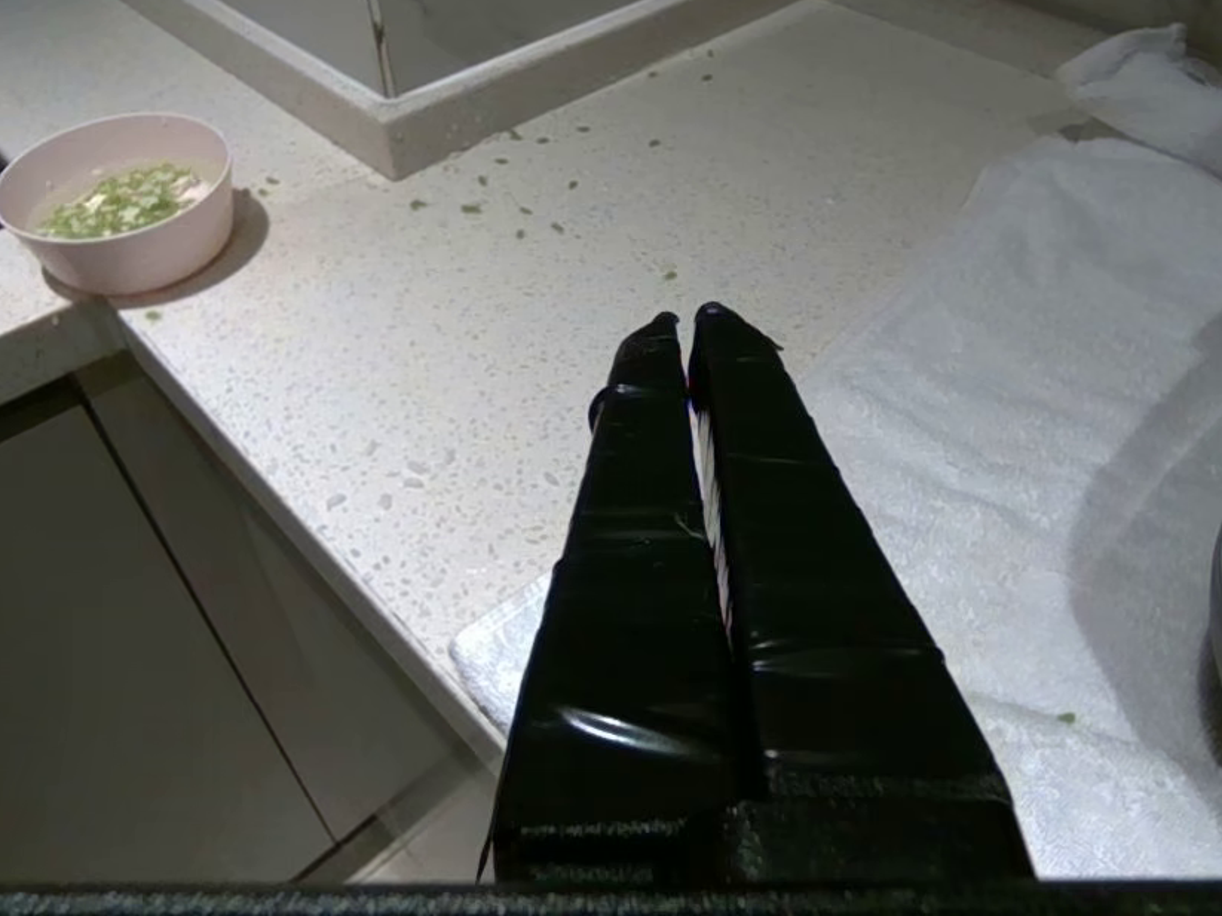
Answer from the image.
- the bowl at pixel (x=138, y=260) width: 11.7 centimetres.
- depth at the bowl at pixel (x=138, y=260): 48.6 centimetres.
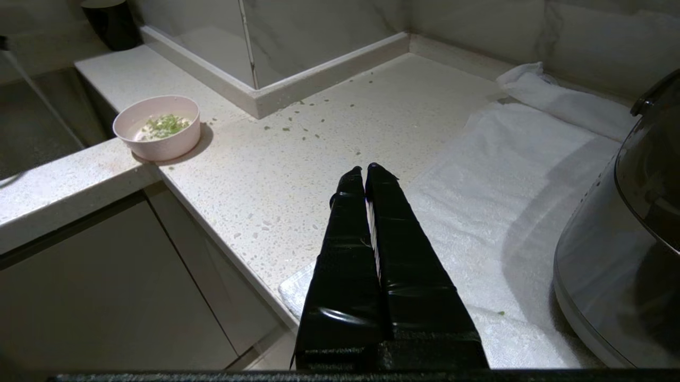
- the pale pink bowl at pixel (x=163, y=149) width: 11.5 centimetres.
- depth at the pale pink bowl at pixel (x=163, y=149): 48.1 centimetres.
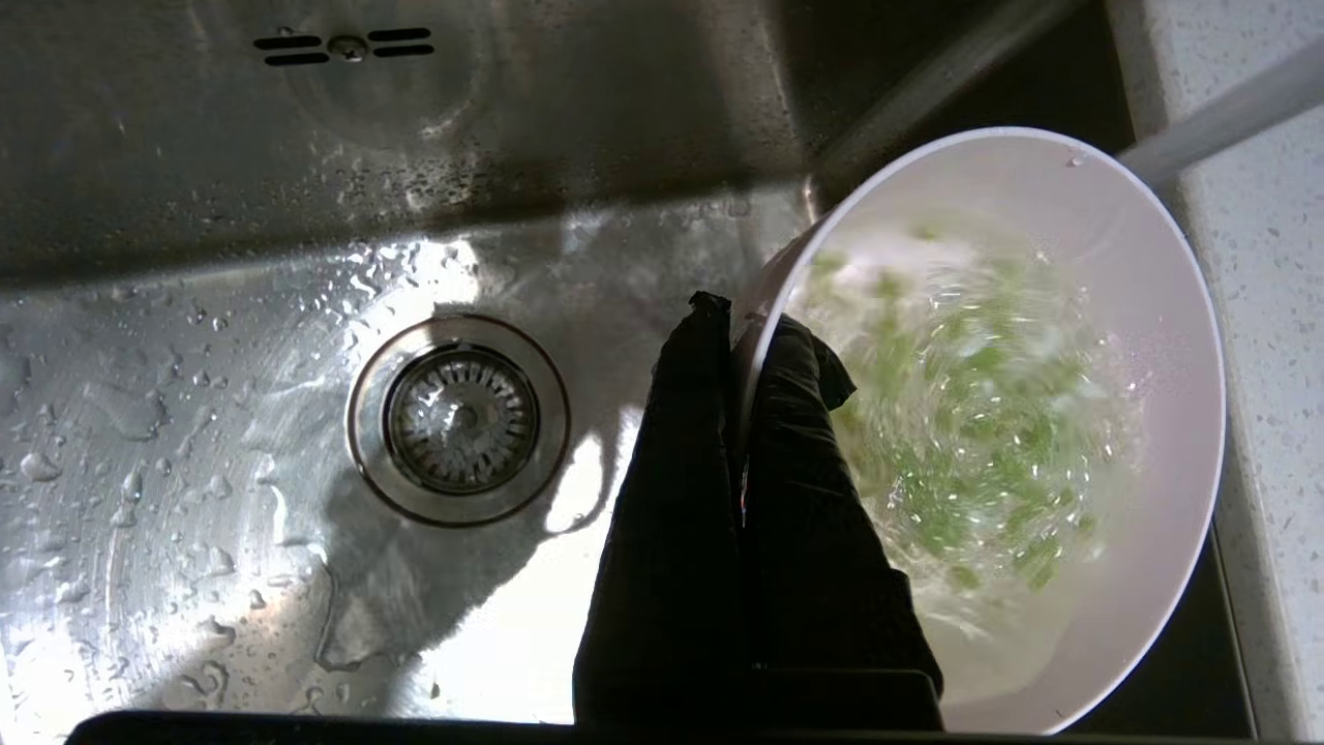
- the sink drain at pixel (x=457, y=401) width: 11.8 centimetres.
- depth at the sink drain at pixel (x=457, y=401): 37.5 centimetres.
